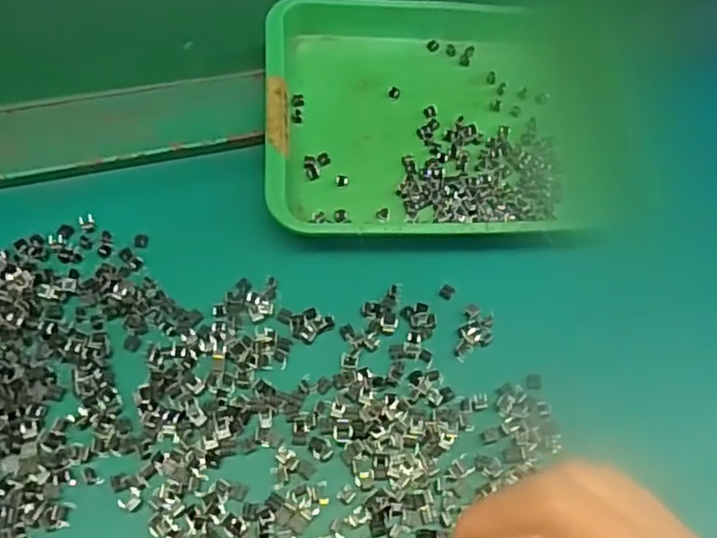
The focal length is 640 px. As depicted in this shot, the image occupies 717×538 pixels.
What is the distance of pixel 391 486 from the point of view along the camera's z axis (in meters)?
0.28

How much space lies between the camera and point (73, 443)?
276mm

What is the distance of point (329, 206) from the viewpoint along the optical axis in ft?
1.15

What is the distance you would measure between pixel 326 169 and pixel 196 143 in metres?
0.08

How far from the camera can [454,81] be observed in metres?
0.40

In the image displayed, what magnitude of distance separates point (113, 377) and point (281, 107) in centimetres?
16.6

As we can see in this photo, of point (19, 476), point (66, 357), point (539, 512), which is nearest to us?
point (539, 512)

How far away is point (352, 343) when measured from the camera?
31.1 centimetres

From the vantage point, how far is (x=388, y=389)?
0.30m

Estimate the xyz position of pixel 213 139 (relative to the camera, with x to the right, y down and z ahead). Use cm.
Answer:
(-8.4, -7.5, 37.0)

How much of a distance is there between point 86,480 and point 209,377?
0.211ft

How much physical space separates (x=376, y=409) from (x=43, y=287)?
0.17 meters

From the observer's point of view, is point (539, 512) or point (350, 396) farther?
point (350, 396)

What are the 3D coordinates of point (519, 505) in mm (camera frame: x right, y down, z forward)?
(46, 68, 184)

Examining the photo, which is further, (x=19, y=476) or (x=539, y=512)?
(x=19, y=476)

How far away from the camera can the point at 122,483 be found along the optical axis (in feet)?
0.88

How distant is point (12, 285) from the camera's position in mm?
307

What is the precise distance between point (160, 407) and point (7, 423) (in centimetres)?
6.3

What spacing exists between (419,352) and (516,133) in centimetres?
15.5

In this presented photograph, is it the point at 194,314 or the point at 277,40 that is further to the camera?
the point at 277,40

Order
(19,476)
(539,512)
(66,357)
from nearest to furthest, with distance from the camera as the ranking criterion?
(539,512) → (19,476) → (66,357)

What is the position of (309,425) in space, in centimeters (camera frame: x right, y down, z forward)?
(-2.2, 7.0, 28.8)

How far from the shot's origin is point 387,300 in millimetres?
324
